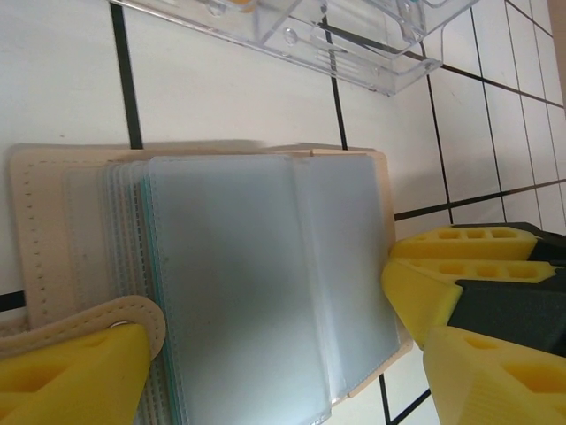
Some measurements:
> How far is the spot at (556, 326) from where the picture was taken? [centimetres]
11.7 cm
> If you stretched a string from the card holder at pixel (231, 283) straight to the spot at (263, 330), how long would it be? [centimetres]
2.1 cm
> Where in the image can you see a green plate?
not visible
